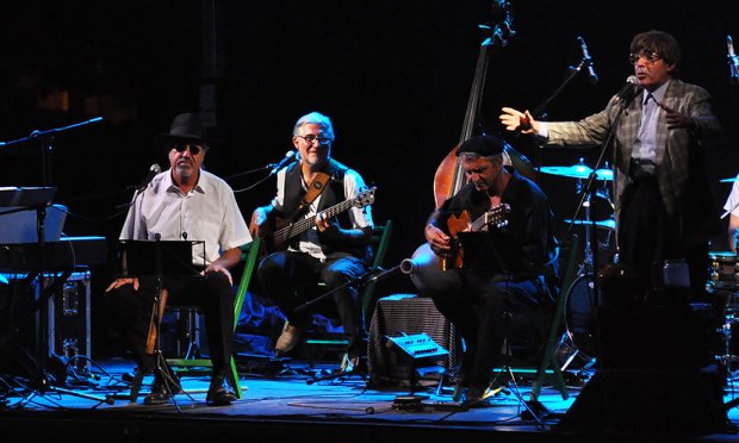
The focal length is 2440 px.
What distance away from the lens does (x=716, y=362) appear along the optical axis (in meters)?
10.0

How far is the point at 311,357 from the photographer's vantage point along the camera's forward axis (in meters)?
16.8

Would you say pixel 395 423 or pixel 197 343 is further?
pixel 197 343

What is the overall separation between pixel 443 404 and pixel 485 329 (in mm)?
460

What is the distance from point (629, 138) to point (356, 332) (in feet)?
14.0

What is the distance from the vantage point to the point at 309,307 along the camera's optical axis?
50.7 feet

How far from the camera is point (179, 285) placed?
40.8ft

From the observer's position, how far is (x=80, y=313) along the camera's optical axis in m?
16.9

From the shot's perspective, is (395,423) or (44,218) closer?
(395,423)

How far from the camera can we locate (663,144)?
1125 centimetres

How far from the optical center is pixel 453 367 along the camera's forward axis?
14.0 m

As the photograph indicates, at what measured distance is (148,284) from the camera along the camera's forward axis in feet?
41.1

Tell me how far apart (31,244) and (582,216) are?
506 cm

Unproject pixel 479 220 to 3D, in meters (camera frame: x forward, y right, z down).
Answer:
(12.52, 0.56, 0.00)

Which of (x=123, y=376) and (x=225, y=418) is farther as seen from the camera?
(x=123, y=376)

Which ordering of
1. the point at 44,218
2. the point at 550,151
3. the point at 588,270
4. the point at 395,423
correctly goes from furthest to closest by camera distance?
1. the point at 550,151
2. the point at 588,270
3. the point at 44,218
4. the point at 395,423

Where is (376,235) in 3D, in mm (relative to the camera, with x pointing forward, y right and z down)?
(16174, 43, 91)

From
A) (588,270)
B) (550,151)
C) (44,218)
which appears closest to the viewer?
(44,218)

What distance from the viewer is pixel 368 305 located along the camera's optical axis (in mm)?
17098

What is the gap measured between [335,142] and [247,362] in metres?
2.56

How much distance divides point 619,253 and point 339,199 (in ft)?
15.1

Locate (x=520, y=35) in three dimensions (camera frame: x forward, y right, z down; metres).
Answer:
(16.79, 1.04, -1.28)

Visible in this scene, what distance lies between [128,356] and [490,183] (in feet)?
22.0
